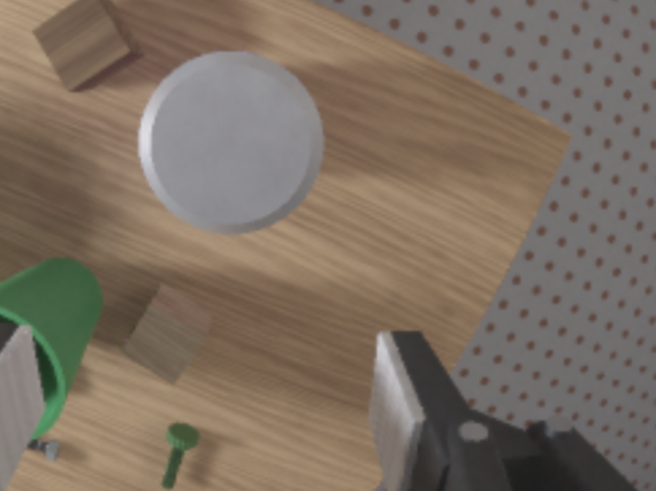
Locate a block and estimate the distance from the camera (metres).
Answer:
[166,335], 0.282 metres

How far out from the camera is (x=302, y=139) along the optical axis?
163 mm

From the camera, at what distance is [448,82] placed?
0.295m

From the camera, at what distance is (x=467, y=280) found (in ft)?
1.066

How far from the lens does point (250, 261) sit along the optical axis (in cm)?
30.9

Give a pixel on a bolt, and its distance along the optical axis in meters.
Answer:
(182,440), 0.314 meters

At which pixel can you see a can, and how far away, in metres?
(231, 142), 0.161 metres

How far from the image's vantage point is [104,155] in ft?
0.940

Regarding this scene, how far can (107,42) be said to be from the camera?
0.787 feet

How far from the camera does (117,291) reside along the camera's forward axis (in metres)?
0.307

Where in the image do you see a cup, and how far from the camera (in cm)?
(42, 305), 22.6 cm

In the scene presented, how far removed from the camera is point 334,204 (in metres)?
0.306
